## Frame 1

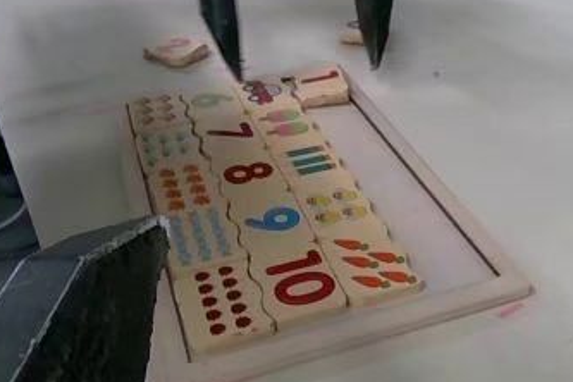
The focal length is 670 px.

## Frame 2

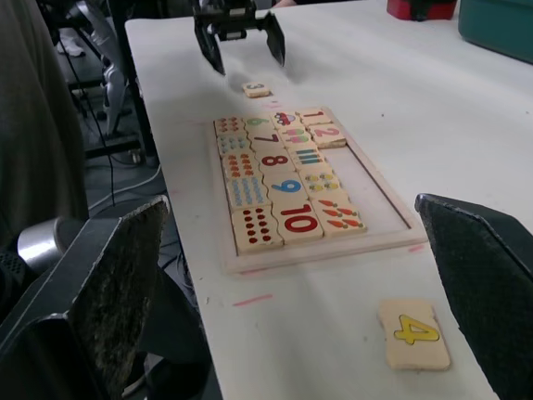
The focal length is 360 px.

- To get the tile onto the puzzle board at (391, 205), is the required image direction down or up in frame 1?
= up
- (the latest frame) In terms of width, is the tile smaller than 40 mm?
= yes
